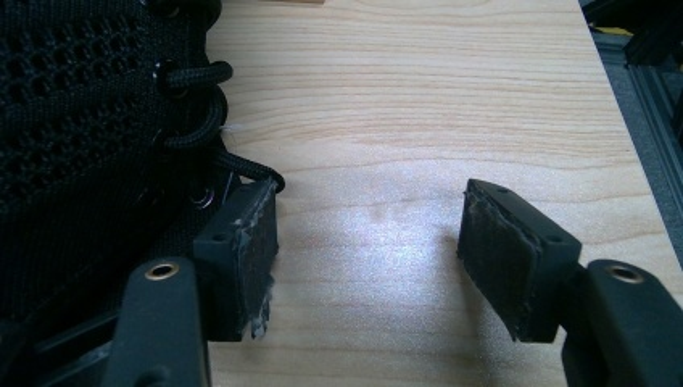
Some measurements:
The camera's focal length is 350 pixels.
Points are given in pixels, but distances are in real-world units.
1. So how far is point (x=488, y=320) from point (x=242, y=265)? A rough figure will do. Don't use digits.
seven centimetres
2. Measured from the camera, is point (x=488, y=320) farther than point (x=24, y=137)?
yes
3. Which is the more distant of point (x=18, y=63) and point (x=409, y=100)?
point (x=409, y=100)
